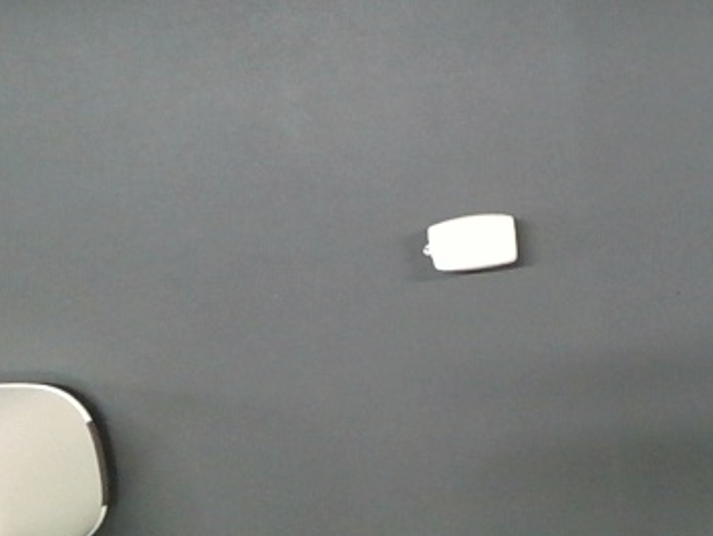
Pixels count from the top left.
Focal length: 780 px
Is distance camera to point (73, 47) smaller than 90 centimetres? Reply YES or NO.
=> YES.
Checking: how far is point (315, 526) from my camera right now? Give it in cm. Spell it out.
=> Sixty-four centimetres.
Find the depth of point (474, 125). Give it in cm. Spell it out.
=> Fifty-eight centimetres.
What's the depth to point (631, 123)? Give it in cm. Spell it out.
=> Fifty-six centimetres.
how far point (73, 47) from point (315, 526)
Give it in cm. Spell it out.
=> Forty-one centimetres.
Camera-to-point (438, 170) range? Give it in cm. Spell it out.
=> Fifty-nine centimetres.
